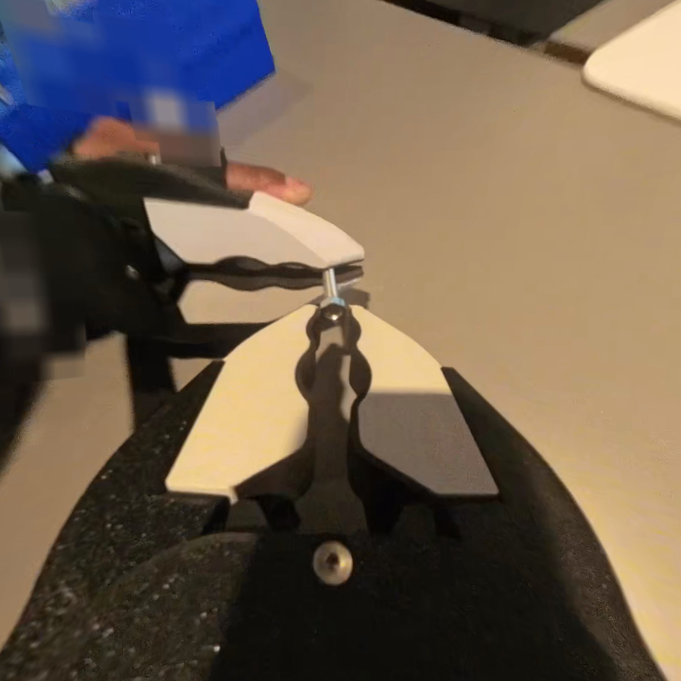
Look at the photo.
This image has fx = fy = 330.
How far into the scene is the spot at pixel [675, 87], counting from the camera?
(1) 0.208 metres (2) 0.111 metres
(1) 0.208 metres
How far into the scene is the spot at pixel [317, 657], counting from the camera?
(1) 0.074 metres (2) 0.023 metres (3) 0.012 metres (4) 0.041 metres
(4) 0.041 metres
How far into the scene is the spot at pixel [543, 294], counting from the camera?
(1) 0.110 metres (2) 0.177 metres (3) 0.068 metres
(2) 0.177 metres
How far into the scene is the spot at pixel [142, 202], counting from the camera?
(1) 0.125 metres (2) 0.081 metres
(1) 0.125 metres
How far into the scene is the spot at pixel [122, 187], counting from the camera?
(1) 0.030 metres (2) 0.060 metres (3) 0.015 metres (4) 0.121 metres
(4) 0.121 metres
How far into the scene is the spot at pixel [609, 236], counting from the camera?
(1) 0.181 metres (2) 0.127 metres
(1) 0.181 metres
